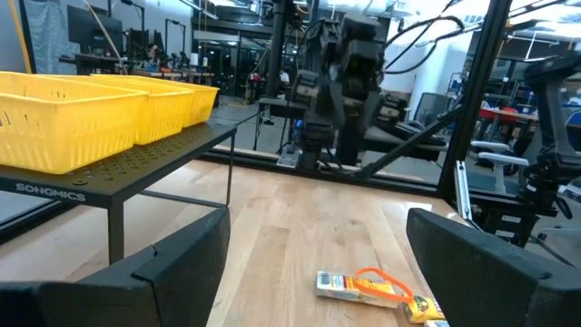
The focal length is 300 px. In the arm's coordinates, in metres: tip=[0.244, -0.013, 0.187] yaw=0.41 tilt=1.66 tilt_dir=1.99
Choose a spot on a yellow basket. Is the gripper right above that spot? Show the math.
Yellow basket: at (67, 119)
Going straight down, the gripper lands: below the picture
Gap right in the picture ≈ -0.167 m
Gap up in the picture ≈ 0.099 m
Picture right, in the arm's axes = (cos(yaw), sin(yaw)) = (cos(0.41), sin(0.41)) = (0.917, 0.399)
Picture up, in the arm's axes = (-sin(yaw), cos(yaw)) = (-0.399, 0.917)
Move = gap right × picture right + gap up × picture up = -0.167 × (0.917, 0.399) + 0.099 × (-0.399, 0.917) = (-0.193, 0.024) m
Target = tip + move = (0.244, -0.013) + (-0.193, 0.024) = (0.051, 0.011) m
Distance to move = √((-0.193)² + 0.024²) = 0.194 m
Lined up (within 0.02 m)? 0.194 ≥ 0.02, so no
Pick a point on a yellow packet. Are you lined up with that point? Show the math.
Yellow packet: at (422, 310)
Going straight down, the gripper lands: below the picture
Gap right in the picture ≈ 0.161 m
Gap up in the picture ≈ 0.174 m
Picture right, in the arm's axes = (cos(yaw), sin(yaw)) = (cos(0.41), sin(0.41)) = (0.917, 0.399)
Picture up, in the arm's axes = (-sin(yaw), cos(yaw)) = (-0.399, 0.917)
Move = gap right × picture right + gap up × picture up = 0.161 × (0.917, 0.399) + 0.174 × (-0.399, 0.917) = (0.078, 0.224) m
Target = tip + move = (0.244, -0.013) + (0.078, 0.224) = (0.322, 0.211) m
Distance to move = √(0.078² + 0.224²) = 0.237 m
Lined up (within 0.02 m)? 0.237 ≥ 0.02, so no
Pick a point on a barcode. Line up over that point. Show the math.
Barcode: at (325, 276)
Going straight down, the gripper lands: below the picture
Gap right in the picture ≈ 0.054 m
Gap up in the picture ≈ 0.214 m
Picture right, in the arm's axes = (cos(yaw), sin(yaw)) = (cos(0.41), sin(0.41)) = (0.917, 0.399)
Picture up, in the arm's axes = (-sin(yaw), cos(yaw)) = (-0.399, 0.917)
Move = gap right × picture right + gap up × picture up = 0.054 × (0.917, 0.399) + 0.214 × (-0.399, 0.917) = (-0.036, 0.218) m
Target = tip + move = (0.244, -0.013) + (-0.036, 0.218) = (0.208, 0.205) m
Distance to move = √((-0.036)² + 0.218²) = 0.221 m
Already lined up (within 0.02 m)? 0.221 ≥ 0.02, so no
